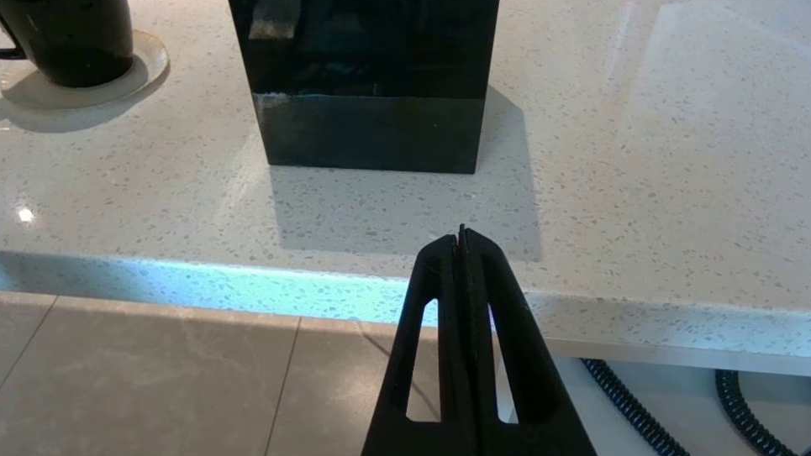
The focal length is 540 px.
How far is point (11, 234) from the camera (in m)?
0.293
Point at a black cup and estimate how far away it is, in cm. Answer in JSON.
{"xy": [55, 23], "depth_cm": 34.7}
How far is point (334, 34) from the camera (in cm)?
26.5
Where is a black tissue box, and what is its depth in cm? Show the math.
Position in the image: (366, 60)
Opposite edges: (244, 70), (489, 70)
Apparent size = 489 - 244 = 245 px
Physical size ~ 12.8 cm
Distance = focal length * physical size / apparent size = 540 * 12.8 / 245 = 28.2 cm
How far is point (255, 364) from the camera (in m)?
1.112
